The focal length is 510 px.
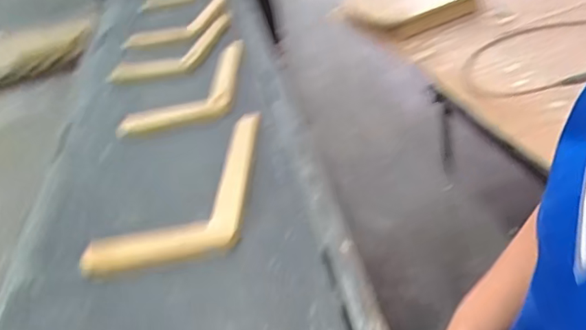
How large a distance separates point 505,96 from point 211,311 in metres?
0.873

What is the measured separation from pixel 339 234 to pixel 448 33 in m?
0.907

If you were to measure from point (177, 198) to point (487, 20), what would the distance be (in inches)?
41.81

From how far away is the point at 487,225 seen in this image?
165.5 centimetres

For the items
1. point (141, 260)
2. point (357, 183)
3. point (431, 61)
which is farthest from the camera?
point (357, 183)

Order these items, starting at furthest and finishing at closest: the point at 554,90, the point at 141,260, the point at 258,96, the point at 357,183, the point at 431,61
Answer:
the point at 357,183 > the point at 431,61 > the point at 258,96 > the point at 554,90 > the point at 141,260

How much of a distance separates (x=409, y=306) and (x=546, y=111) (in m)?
0.714

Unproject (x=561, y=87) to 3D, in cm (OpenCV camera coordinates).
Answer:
(62.1, -17.9, 117.4)

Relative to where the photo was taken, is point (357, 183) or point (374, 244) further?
point (357, 183)

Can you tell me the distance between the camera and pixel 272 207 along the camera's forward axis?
992 mm

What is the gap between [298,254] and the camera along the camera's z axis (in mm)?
901

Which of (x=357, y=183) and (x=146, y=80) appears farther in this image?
(x=357, y=183)

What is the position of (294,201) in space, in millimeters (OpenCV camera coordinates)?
(3, 73, 1003)

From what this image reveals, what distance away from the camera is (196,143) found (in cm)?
116.6

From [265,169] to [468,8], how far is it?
2.933 feet

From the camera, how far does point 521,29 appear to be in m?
1.480

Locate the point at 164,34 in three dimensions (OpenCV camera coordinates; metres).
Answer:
(-0.413, -0.420, 1.629)

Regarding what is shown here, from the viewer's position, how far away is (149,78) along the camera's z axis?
1596 millimetres

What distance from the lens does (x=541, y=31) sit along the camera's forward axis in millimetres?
1441

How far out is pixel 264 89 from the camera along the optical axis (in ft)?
4.644

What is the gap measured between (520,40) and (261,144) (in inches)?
32.52

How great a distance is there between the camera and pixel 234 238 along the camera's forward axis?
93.7 centimetres
